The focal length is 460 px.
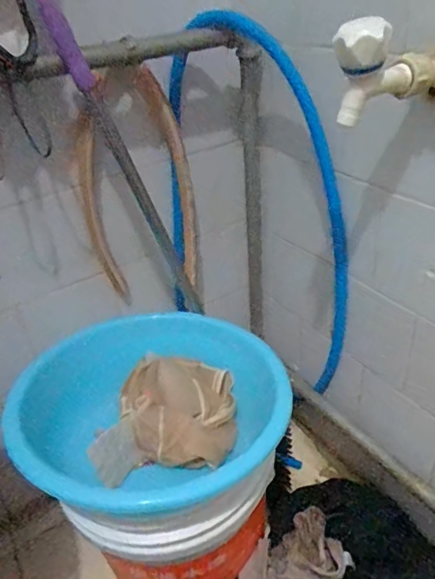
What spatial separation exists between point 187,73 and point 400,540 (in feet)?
2.690

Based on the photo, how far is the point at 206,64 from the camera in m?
0.663

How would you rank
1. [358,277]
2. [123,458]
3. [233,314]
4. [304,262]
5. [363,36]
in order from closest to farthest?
[363,36] → [123,458] → [358,277] → [304,262] → [233,314]

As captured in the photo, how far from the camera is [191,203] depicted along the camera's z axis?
2.415 feet

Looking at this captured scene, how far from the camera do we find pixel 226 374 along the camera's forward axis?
69.0 cm

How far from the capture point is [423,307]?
58.5cm

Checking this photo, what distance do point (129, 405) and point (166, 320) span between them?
13.7 cm

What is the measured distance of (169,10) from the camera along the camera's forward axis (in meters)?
0.602

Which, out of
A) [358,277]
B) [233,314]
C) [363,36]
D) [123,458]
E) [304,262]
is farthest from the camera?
[233,314]

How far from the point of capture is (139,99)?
2.021ft

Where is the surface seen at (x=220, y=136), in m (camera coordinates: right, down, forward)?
(0.005, -0.253, 0.759)

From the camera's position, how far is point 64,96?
58.2cm

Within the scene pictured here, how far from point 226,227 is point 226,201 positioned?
5.0 cm

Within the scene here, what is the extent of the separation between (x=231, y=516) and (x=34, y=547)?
41.0 centimetres

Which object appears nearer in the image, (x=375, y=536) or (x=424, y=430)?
(x=424, y=430)

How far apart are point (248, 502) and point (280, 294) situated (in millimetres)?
391

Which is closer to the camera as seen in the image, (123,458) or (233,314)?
(123,458)

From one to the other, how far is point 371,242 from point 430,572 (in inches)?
21.71

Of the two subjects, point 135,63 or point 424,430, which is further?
point 424,430

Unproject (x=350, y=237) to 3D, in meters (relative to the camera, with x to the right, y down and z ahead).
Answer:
(0.185, -0.073, 0.638)

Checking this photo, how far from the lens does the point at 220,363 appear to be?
2.333 feet

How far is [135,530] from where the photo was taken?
506mm

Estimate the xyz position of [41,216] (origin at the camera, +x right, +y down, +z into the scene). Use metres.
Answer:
(-0.247, -0.103, 0.643)
